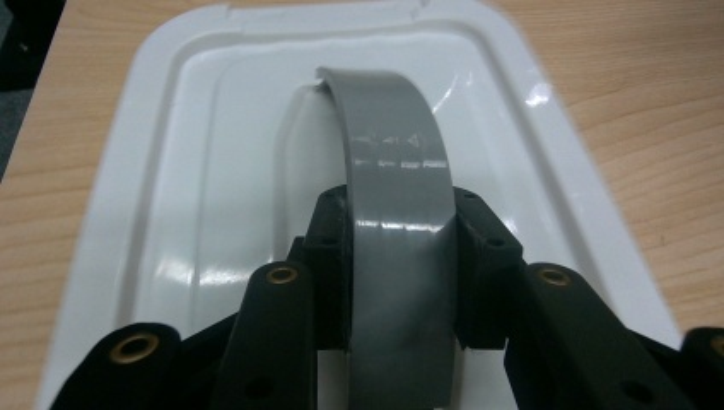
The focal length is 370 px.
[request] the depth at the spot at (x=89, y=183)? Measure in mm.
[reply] 142 millimetres
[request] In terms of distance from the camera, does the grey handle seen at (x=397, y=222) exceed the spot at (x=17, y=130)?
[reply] no
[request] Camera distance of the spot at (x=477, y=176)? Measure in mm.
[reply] 143 millimetres
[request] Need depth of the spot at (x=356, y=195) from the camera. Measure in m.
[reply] 0.085 metres
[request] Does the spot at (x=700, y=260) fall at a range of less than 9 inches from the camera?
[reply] yes
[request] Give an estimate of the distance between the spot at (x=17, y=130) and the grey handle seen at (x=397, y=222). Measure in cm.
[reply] 18.9 centimetres
